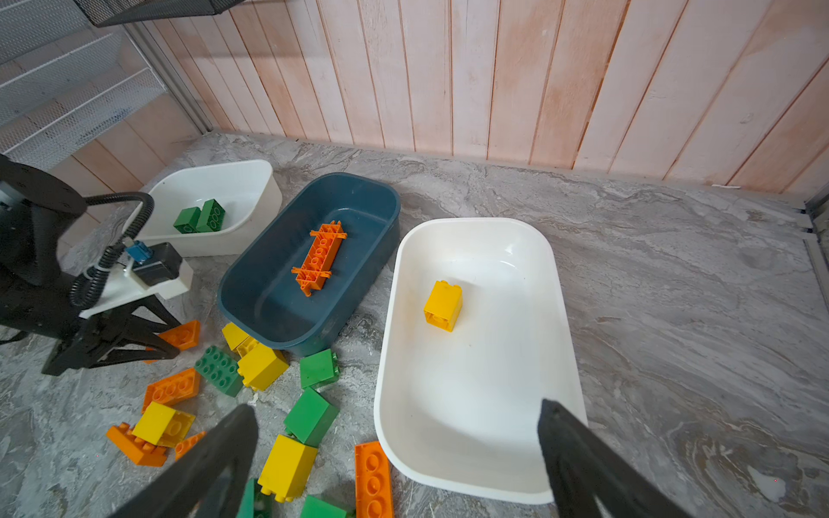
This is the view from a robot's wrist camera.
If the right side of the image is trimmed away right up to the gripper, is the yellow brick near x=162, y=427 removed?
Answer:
no
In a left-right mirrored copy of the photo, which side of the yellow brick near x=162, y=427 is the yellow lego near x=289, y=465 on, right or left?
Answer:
left
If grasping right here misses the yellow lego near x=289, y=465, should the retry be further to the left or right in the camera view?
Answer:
left
